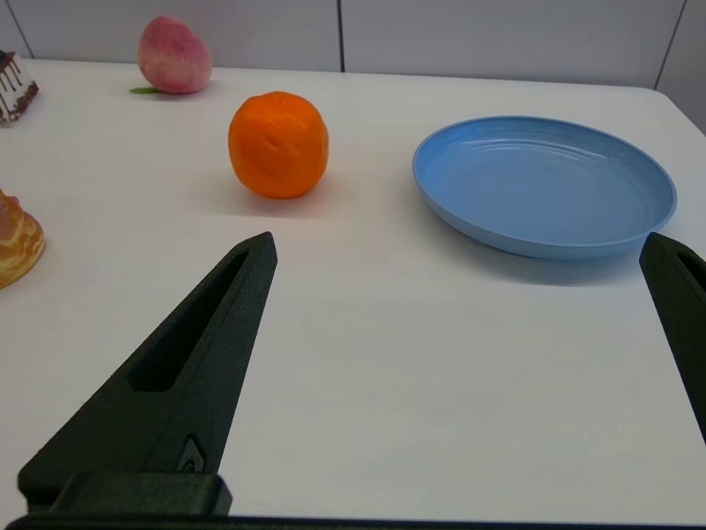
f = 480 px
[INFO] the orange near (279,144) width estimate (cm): 7.2
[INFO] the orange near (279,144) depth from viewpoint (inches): 13.2
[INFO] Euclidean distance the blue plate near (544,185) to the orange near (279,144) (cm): 21.6
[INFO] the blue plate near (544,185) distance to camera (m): 0.400
